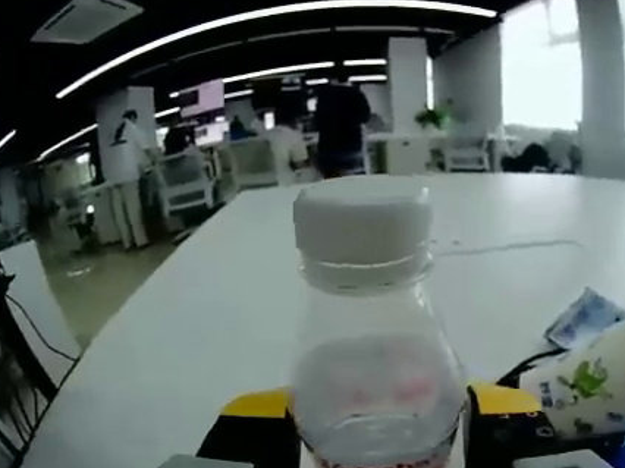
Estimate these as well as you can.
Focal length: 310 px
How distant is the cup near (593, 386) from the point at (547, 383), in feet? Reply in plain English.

The vector from the point at (547, 383) to the cup near (593, 386) has a length of 0.1 feet.

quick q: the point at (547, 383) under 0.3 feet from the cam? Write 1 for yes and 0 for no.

0

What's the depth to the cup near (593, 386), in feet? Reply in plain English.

From where the picture was taken, the cup near (593, 386) is about 0.3 feet away.

